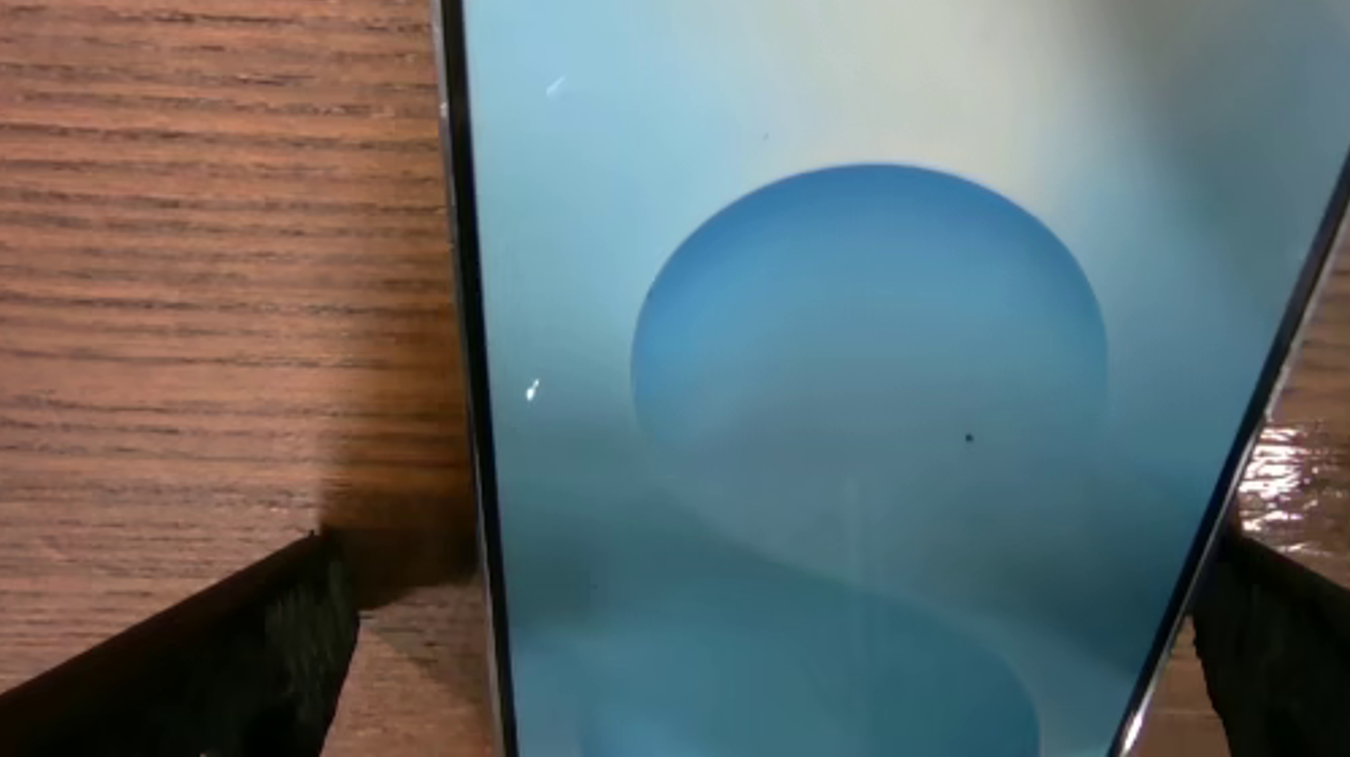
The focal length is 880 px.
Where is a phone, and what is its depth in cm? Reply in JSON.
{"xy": [932, 63], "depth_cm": 6.4}
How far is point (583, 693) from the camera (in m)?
0.094
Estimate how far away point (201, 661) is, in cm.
7.1
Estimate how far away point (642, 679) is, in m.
0.093
